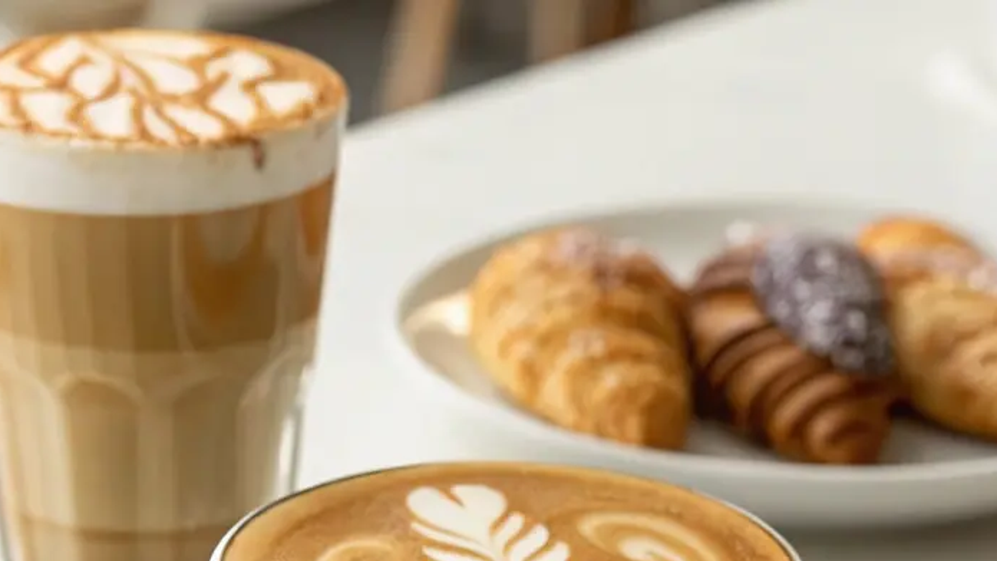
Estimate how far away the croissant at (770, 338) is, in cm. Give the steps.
Edges: (795, 235), (795, 461)
Real size ~ 5.4 cm
Apparent size = 461 - 235 = 226 px
Focal length ~ 3400 px
Distance from the camera = focal length * real size / apparent size = 3400 * 5.4 / 226 = 81.2 cm
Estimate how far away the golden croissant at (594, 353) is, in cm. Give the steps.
Edges: (467, 336), (686, 336)
Real size ~ 5.4 cm
Apparent size = 686 - 467 = 219 px
Distance from the camera = focal length * real size / apparent size = 3400 * 5.4 / 219 = 83.8 cm
